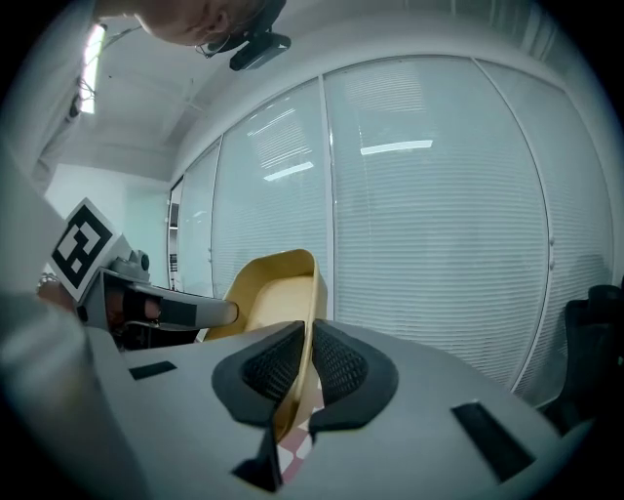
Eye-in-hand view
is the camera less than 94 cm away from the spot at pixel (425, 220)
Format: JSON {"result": true}
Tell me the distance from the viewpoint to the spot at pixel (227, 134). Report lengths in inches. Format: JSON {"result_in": 44.1}
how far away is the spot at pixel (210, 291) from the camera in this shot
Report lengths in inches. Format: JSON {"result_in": 45.8}
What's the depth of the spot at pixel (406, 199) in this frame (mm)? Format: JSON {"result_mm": 526}
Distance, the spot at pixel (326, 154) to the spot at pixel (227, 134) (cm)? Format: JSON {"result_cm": 118.1}
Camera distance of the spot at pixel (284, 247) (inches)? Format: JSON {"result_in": 31.3}
